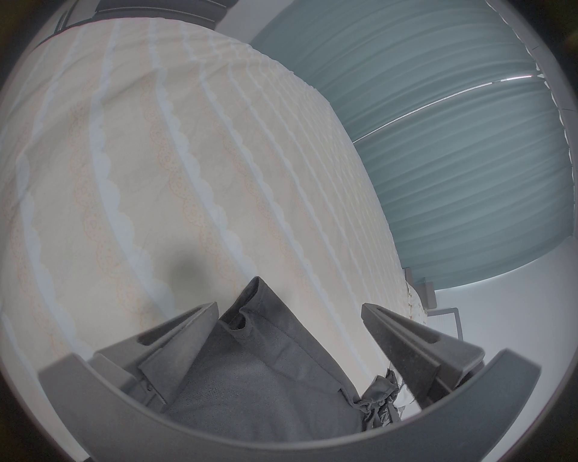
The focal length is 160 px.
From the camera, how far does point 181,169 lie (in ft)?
0.404

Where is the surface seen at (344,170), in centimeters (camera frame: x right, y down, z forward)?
(19.1, -20.7, 50.0)

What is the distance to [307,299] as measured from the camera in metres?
0.200

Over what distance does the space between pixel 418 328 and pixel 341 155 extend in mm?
618

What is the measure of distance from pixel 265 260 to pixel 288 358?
4.38 inches

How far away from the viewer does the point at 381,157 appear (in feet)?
3.562

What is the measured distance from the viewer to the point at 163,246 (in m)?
0.100

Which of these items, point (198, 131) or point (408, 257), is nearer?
point (198, 131)

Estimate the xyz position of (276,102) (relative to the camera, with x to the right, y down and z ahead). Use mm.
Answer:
(-28, -301, 301)

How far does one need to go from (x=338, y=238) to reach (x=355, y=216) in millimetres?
169

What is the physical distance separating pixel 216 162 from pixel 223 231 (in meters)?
0.078

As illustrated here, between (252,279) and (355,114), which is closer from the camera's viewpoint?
(252,279)

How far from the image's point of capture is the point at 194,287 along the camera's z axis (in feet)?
0.359

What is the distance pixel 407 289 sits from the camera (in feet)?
3.445

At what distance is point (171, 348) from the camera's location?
45 mm

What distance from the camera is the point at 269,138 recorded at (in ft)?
0.774

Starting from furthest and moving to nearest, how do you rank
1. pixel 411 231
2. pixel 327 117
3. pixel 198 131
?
pixel 411 231, pixel 327 117, pixel 198 131

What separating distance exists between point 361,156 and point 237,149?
4.273ft

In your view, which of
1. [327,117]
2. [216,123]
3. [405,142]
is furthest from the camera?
[405,142]

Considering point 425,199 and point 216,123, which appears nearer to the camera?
point 216,123

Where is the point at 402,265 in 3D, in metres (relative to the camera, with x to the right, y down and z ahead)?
(1.180, 0.350, 1.379)

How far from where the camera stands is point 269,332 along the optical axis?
138 millimetres

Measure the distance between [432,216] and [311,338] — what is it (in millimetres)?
1502
